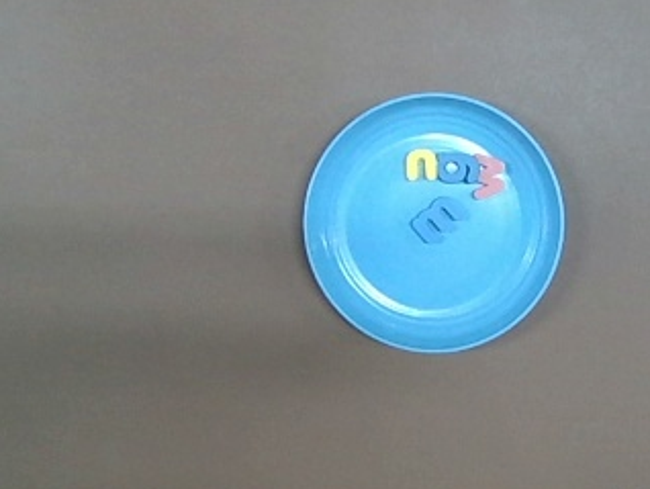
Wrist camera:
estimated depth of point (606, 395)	61.3 centimetres.
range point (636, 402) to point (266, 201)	33.5 centimetres.
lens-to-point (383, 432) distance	64.3 centimetres.
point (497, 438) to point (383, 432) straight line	9.3 centimetres.
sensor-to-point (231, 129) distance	62.9 centimetres.
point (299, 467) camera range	65.6 centimetres.
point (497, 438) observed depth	63.0 centimetres.
